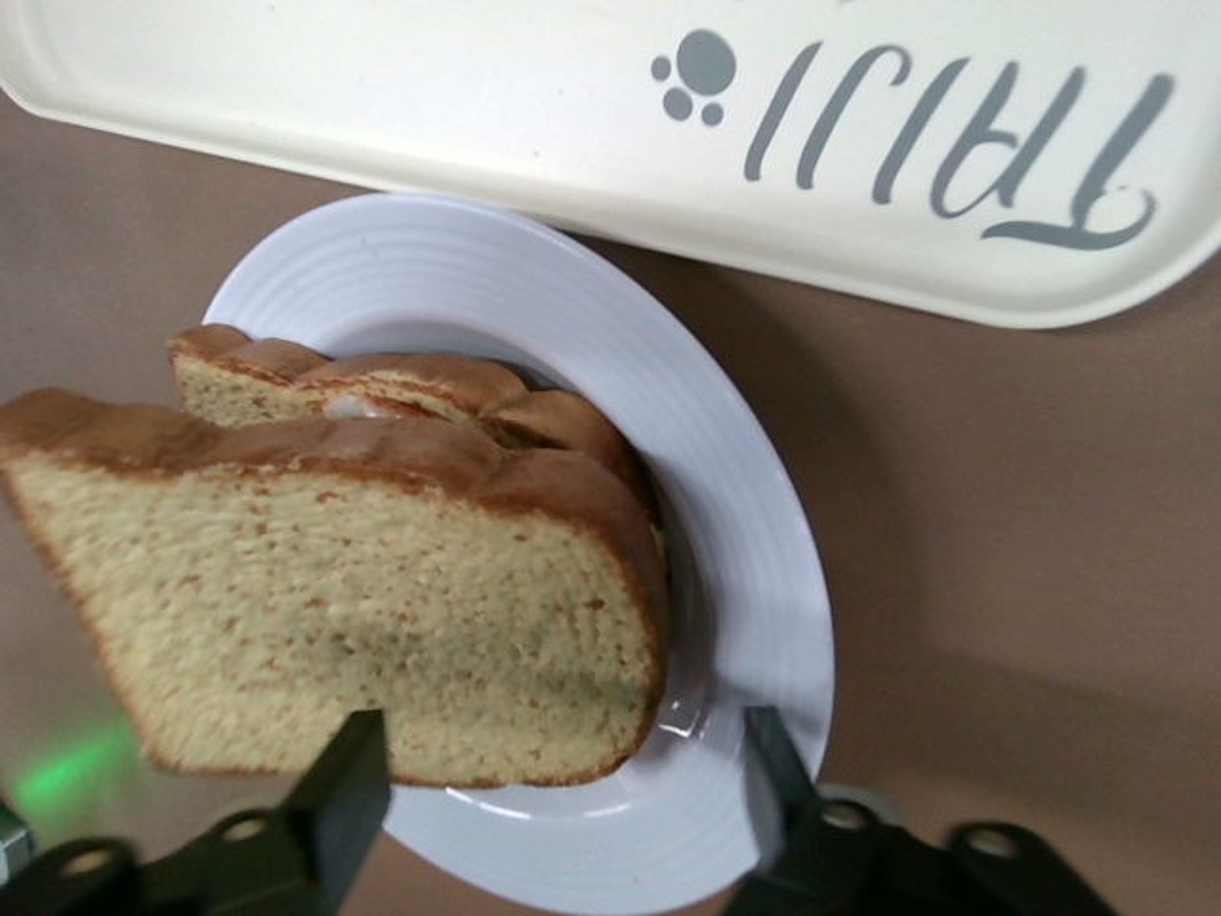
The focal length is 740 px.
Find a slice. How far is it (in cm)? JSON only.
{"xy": [269, 581], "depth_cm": 15.7}
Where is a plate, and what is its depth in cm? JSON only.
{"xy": [374, 271], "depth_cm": 18.5}
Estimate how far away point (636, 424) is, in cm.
16.6
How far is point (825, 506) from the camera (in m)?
0.185
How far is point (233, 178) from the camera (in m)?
0.239
